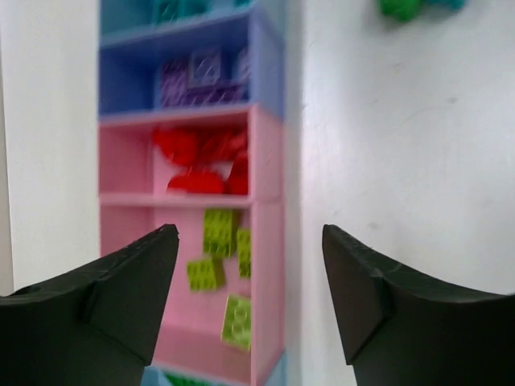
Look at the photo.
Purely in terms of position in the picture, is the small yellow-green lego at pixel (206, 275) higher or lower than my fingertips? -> lower
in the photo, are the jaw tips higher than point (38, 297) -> yes
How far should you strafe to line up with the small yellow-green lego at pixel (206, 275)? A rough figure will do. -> 5 centimeters to the left
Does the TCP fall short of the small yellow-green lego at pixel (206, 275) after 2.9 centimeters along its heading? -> yes
